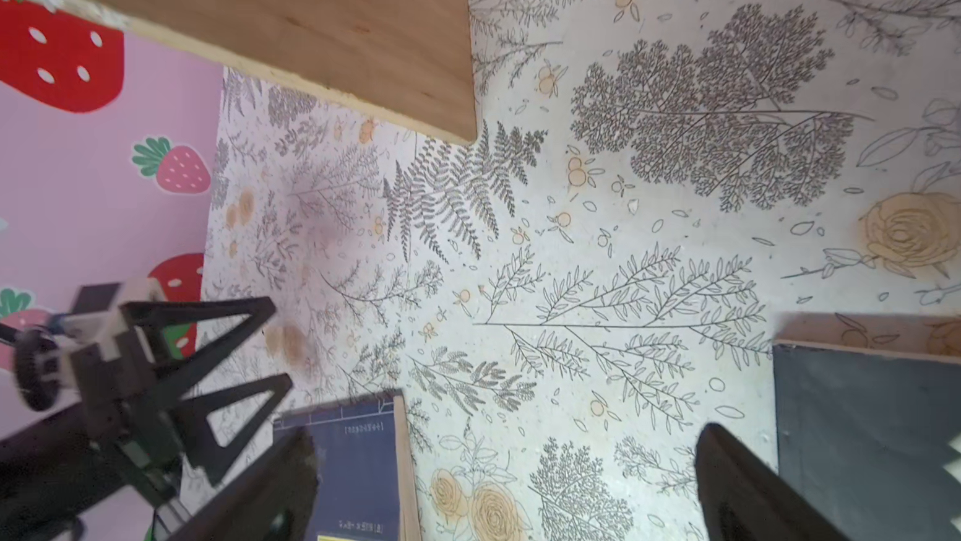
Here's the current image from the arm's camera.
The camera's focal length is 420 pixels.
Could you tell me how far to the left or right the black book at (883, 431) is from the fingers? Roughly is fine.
right 0.13 meters
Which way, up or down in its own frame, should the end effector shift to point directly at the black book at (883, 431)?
down
